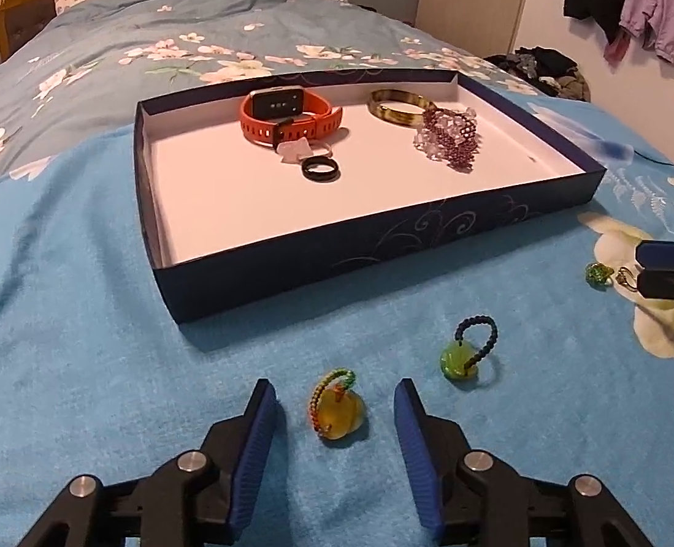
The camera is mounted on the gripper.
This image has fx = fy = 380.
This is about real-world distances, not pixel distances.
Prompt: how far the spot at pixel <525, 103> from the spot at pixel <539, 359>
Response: about 14.2 inches

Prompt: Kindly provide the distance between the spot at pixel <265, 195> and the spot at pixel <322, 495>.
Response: about 6.1 inches

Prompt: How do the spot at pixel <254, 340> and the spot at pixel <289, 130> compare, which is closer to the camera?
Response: the spot at pixel <254, 340>

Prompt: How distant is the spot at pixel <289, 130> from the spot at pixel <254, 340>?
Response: about 5.8 inches

